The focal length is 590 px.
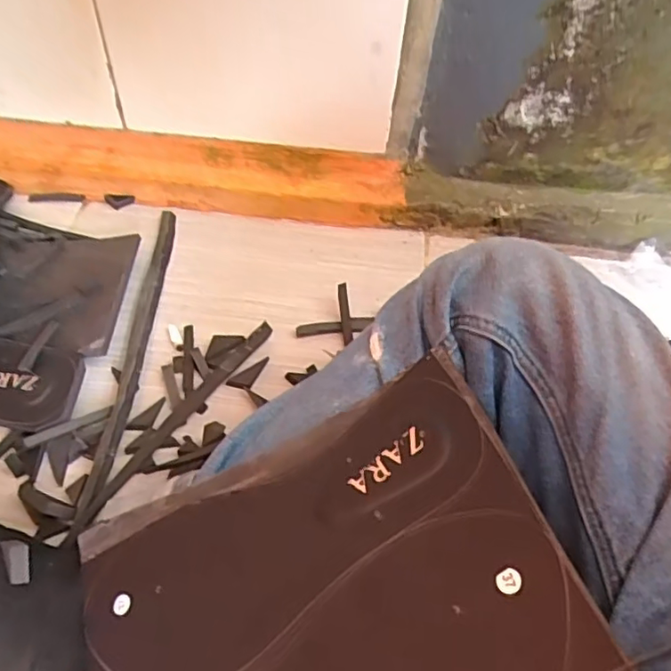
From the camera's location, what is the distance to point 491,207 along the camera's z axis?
0.683 m

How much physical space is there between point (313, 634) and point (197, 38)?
0.897 meters

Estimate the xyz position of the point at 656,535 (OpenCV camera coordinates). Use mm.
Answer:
(177, 110, 328)

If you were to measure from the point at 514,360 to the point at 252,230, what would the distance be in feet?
1.266

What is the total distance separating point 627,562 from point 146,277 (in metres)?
0.493

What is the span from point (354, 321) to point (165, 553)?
310 mm

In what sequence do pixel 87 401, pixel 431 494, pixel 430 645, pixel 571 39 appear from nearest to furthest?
pixel 430 645 → pixel 431 494 → pixel 87 401 → pixel 571 39

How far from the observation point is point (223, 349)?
22.15 inches

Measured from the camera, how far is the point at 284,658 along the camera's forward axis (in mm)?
283

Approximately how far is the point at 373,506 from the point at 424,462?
3.5 cm

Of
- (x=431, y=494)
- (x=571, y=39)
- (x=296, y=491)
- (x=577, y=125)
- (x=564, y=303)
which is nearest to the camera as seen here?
(x=431, y=494)

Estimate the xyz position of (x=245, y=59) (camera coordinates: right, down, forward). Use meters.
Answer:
(-0.138, -0.421, 0.904)

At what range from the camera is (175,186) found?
0.683 meters

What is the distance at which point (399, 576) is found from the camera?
277mm

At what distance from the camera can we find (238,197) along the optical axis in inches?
26.91

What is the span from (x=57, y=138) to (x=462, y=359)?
1.846 feet

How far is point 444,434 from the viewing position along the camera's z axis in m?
0.299

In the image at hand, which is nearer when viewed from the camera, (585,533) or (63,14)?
(585,533)

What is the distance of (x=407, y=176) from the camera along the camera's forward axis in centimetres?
68.9

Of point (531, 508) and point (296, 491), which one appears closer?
point (531, 508)

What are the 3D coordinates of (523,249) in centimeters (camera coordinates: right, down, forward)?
(12.6, -5.8, 39.8)

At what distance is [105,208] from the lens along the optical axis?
0.685 meters

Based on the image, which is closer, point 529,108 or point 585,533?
point 585,533
